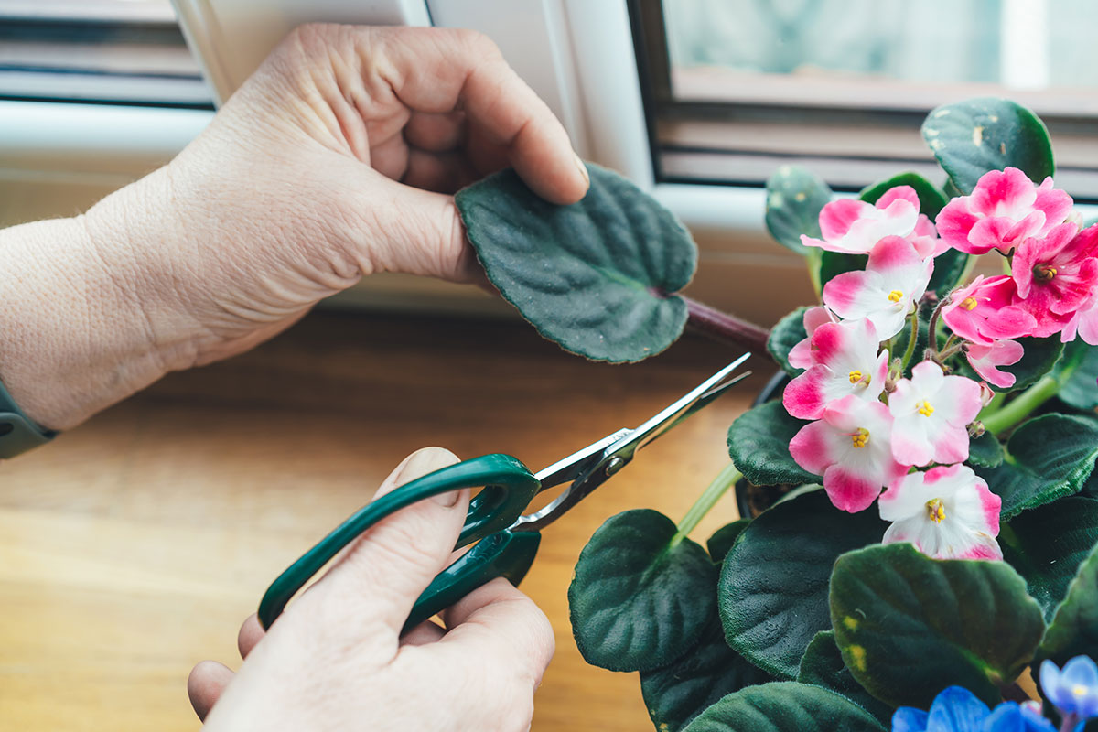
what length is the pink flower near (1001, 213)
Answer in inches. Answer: 1.5 inches
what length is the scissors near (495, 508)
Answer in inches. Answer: 6.7 inches
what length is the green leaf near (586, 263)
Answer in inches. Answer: 3.5 inches
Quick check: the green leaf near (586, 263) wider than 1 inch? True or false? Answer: true
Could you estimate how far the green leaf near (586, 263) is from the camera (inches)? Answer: 16.9 inches
